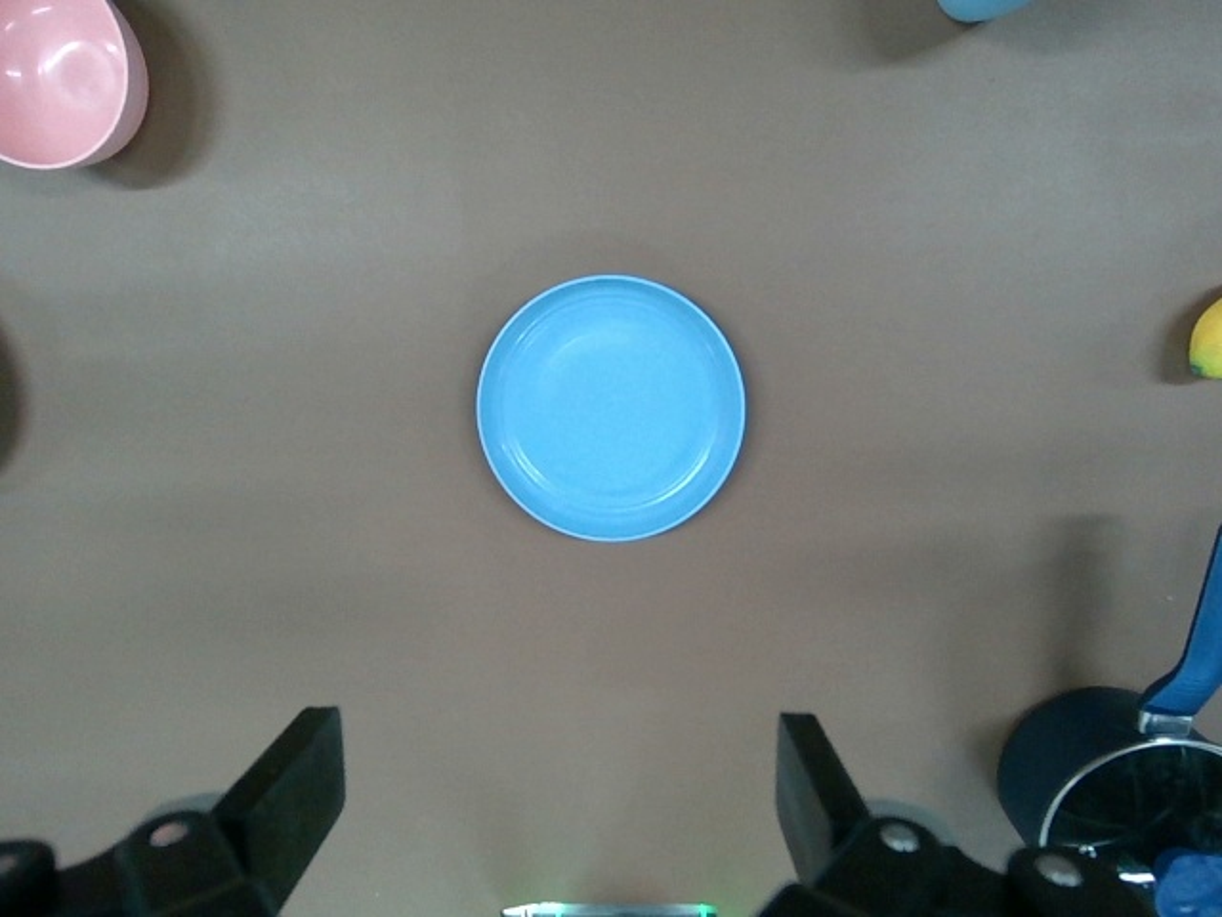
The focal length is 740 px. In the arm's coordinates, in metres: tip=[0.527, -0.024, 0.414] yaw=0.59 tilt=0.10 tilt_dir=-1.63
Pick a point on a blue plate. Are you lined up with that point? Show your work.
Blue plate: pixel (611, 407)
Spot straight below the gripper: (628, 433)
Gap right in the picture ≈ -0.012 m
Gap up in the picture ≈ 0.020 m
Picture right, in the arm's axes = (cos(yaw), sin(yaw)) = (cos(0.59), sin(0.59)) = (0.831, 0.556)
Picture up, in the arm's axes = (-sin(yaw), cos(yaw)) = (-0.556, 0.831)
Move = gap right × picture right + gap up × picture up = -0.012 × (0.831, 0.556) + 0.020 × (-0.556, 0.831) = (-0.021, 0.010) m
Target = tip + move = (0.527, -0.024) + (-0.021, 0.010) = (0.506, -0.014) m
Distance to move = √((-0.021)² + 0.010²) = 0.023 m
Lined up (within 0.02 m)? 0.023 ≥ 0.02, so no
